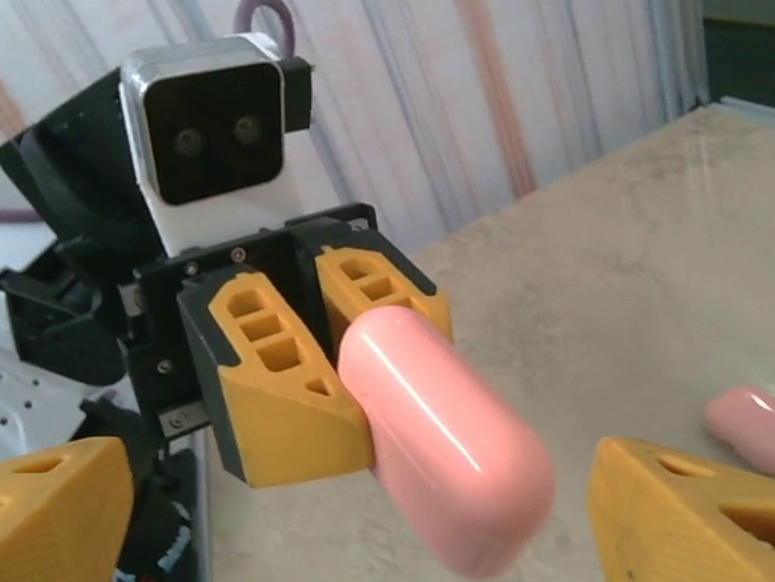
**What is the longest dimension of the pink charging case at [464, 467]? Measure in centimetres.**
approximately 5.6 centimetres

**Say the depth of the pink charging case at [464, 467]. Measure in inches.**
approximately 4.5 inches

